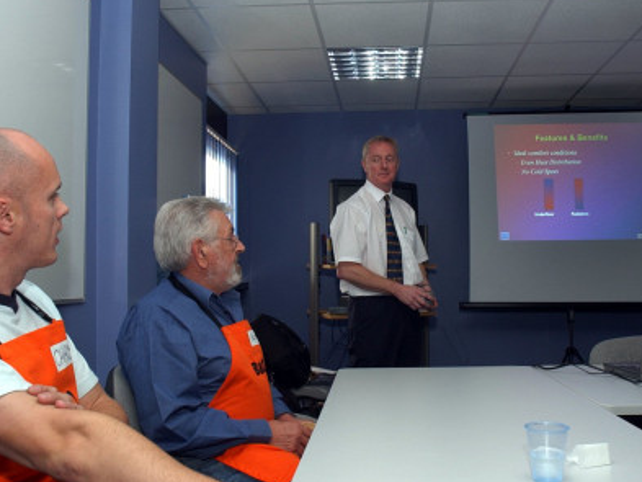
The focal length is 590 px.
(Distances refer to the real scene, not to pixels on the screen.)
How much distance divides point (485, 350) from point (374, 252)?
2728 mm

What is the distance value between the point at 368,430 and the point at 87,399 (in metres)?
0.66

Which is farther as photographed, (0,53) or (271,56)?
(271,56)

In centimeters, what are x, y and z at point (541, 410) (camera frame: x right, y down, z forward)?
(60, 46, 157)

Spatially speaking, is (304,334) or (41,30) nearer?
(41,30)

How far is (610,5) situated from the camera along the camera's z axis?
133 inches

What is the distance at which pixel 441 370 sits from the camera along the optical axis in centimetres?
227

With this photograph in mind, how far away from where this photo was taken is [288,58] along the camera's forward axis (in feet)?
14.1

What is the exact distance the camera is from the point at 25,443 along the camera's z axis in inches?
34.2

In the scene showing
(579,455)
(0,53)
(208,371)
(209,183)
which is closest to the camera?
(579,455)

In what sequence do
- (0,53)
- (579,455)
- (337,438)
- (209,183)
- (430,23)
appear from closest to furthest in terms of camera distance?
(579,455)
(337,438)
(0,53)
(430,23)
(209,183)

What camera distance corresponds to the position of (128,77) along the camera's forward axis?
9.56 feet

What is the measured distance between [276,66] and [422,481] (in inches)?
150

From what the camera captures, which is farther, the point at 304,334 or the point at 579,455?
the point at 304,334

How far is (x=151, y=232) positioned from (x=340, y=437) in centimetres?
210

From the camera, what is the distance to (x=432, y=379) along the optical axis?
81.4 inches

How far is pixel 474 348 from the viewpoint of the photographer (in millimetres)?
5280

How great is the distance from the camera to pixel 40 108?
2.41 m

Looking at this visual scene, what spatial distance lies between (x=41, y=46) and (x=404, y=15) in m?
2.06

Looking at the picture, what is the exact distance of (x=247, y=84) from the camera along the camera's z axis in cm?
484

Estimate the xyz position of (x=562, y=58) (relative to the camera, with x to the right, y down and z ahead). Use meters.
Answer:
(1.74, -1.31, 4.17)

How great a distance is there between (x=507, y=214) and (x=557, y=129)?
819 mm

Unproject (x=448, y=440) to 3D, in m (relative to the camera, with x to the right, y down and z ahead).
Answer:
(0.29, 0.46, 1.33)
